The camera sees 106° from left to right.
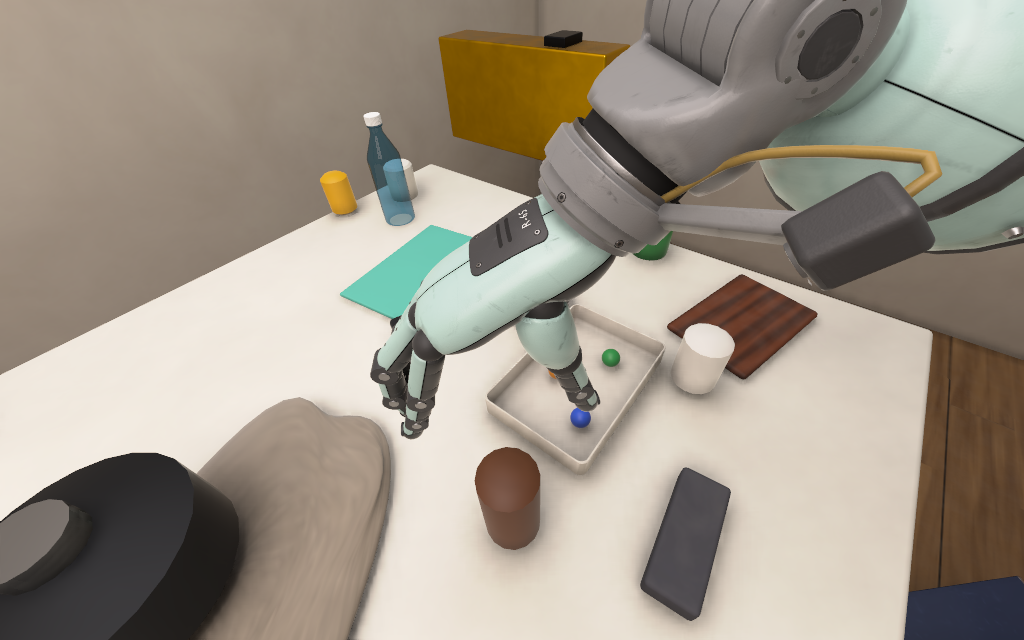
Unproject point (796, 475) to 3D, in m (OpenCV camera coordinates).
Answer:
(0.321, 0.175, 0.443)

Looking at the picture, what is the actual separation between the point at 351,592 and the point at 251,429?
0.768 ft

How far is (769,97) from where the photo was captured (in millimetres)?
119

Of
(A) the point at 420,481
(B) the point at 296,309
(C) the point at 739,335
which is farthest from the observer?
(B) the point at 296,309

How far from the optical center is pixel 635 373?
0.550 metres

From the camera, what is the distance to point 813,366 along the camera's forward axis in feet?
1.794

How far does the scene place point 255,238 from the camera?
4.090 ft

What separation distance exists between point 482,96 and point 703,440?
1.060 metres

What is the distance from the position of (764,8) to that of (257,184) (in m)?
1.407

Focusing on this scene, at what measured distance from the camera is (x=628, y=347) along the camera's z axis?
23.01 inches

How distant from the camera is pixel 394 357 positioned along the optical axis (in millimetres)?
219

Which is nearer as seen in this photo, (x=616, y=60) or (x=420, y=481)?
(x=616, y=60)

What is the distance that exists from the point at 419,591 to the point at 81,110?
121.5 centimetres

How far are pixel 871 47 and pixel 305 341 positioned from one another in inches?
26.95

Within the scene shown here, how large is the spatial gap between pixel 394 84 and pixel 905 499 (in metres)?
1.646

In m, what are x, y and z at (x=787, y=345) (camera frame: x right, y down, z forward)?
(0.404, 0.037, 0.576)

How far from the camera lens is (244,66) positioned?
1.047 metres

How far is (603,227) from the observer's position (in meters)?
0.155

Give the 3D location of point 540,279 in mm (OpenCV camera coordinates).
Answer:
(12, -17, 168)

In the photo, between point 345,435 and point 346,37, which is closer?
point 345,435

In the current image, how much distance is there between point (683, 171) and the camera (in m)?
0.137

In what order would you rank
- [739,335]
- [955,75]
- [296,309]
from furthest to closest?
[296,309] > [739,335] > [955,75]

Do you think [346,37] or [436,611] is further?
[346,37]
